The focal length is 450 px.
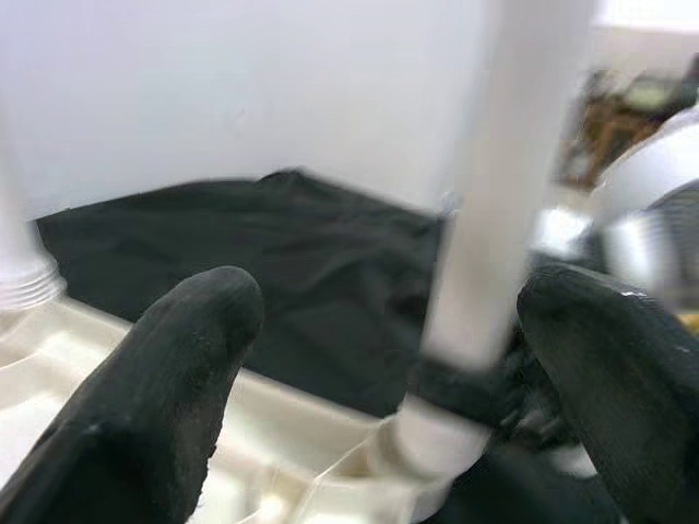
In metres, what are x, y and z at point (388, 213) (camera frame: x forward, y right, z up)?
(0.772, 0.061, 0.083)

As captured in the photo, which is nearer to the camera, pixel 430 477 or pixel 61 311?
pixel 430 477

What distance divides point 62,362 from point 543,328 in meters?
0.340

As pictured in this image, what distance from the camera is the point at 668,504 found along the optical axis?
61 mm

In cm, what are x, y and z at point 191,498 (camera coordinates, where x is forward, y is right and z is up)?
(6.8, -2.5, -3.7)

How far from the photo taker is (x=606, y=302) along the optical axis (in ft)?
0.245

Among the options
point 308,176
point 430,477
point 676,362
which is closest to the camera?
point 676,362

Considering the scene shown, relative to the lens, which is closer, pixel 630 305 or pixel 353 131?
pixel 630 305

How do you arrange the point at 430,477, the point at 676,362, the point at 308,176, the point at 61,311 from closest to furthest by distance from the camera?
the point at 676,362 → the point at 430,477 → the point at 61,311 → the point at 308,176

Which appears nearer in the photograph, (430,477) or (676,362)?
(676,362)

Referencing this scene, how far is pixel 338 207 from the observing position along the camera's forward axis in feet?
2.504

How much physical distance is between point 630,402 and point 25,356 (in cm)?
37.0

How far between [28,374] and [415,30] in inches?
31.83

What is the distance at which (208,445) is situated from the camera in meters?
0.072

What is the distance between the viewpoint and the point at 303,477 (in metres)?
0.239

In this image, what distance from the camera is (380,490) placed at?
0.776 feet

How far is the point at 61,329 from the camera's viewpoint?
347 millimetres

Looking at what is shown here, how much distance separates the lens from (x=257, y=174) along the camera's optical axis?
2.404 feet

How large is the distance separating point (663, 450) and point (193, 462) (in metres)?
0.068

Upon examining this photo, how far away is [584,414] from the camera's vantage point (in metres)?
0.077

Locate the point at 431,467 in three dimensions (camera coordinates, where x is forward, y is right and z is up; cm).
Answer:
(23.2, 4.1, -11.0)

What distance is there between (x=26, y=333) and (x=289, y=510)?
0.819ft
